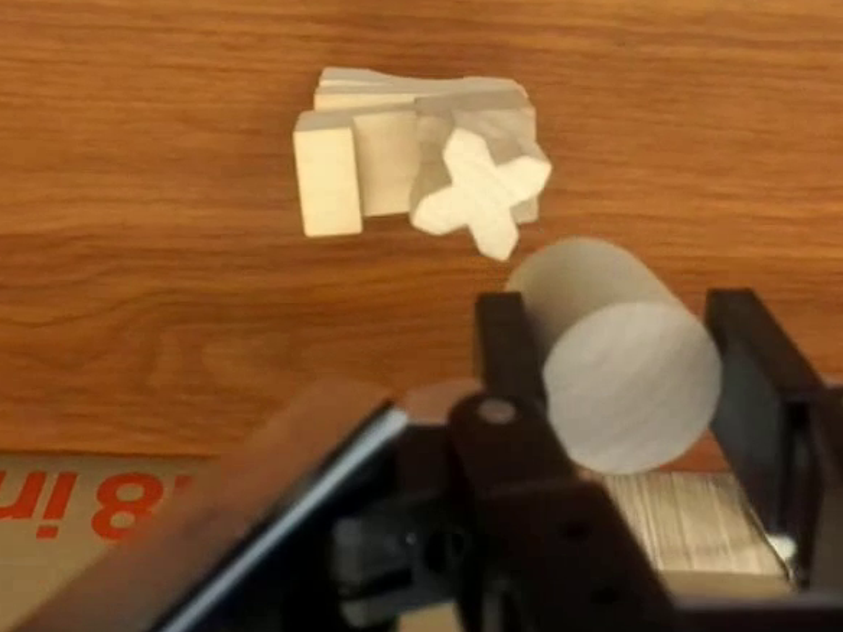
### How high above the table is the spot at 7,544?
3.8 cm

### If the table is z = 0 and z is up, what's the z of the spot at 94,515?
2.5 cm

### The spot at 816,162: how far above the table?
0.0 cm

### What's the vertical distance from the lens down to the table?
34.1 cm

